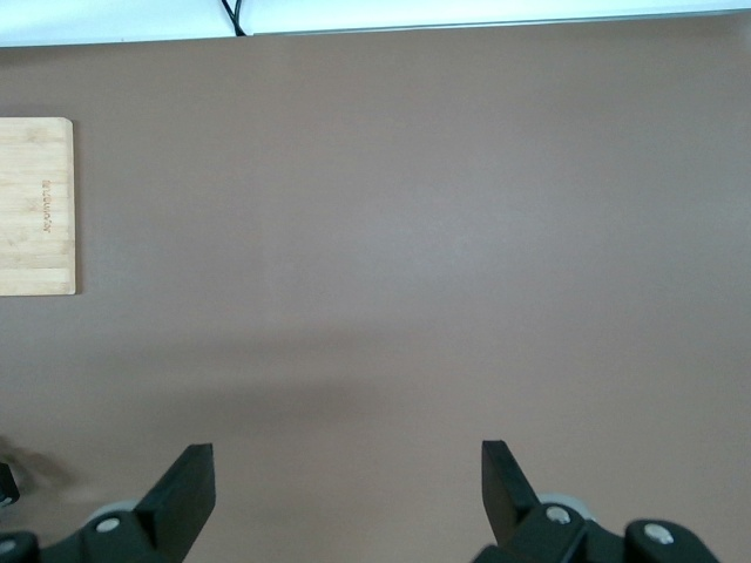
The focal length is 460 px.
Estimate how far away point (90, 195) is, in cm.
61.9
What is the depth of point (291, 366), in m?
0.62
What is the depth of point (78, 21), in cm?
60.3
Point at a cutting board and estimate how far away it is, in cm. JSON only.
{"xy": [38, 219], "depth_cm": 60.5}
